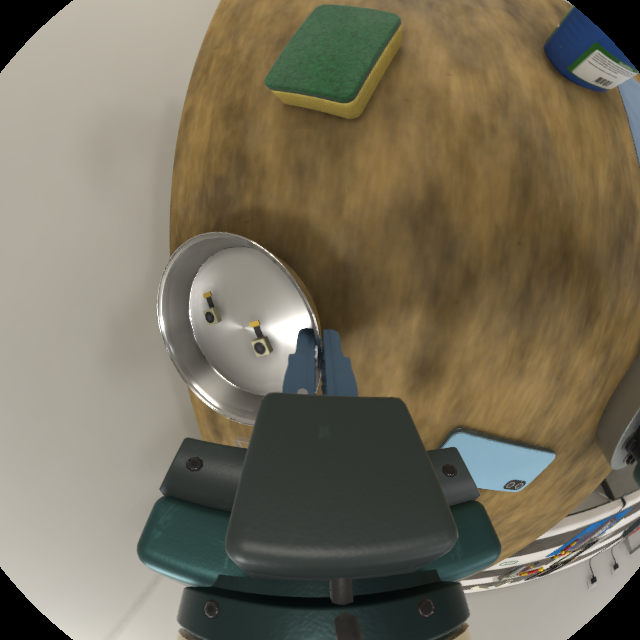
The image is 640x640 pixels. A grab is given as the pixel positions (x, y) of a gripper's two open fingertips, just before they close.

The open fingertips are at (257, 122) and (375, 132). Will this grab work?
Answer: No

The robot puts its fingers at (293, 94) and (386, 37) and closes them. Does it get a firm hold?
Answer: No

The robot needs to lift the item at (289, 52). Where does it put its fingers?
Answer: [[272, 97], [393, 82]]

